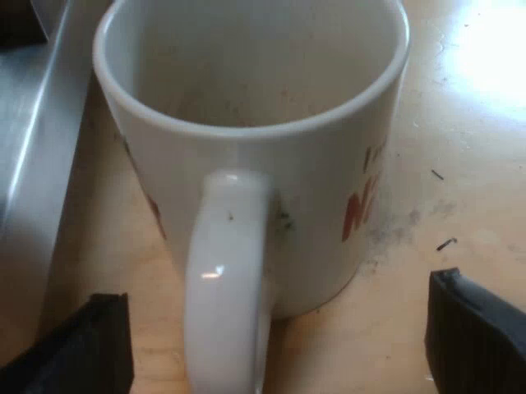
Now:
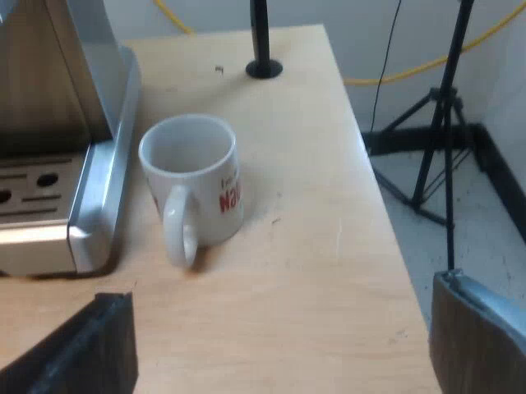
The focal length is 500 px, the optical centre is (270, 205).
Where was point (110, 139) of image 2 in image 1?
[39, 42]
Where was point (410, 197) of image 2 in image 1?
hidden
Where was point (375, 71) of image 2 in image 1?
out of view
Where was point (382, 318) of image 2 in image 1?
out of view
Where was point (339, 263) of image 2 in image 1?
out of view
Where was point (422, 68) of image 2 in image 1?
out of view
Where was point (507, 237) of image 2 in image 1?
out of view
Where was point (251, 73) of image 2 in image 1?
out of view
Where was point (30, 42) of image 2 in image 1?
out of view
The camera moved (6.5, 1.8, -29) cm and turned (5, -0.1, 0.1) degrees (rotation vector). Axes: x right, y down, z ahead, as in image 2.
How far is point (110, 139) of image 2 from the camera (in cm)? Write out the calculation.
Match in image 1: (39, 42)
Lens distortion: small
With the camera's turn undone = (39, 42) rotated by (-5, 0.1, -0.1) degrees = (45, 90)
Disparity in x = 45 - 110 = -65 px
Pixels from centre = 45 - 270 = -225 px
Depth = (focal length · move right - pixels from centre · move ahead) / disparity = (500 · 6.5 - (-225) · (-29)) / (-65) = (3250 - 6525) / (-65) = -3275 / (-65) = 50.4 cm
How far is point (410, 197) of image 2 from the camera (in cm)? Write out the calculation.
Match in image 1: hidden, so can't triangulate
Estimated depth ≈ 157.7 cm
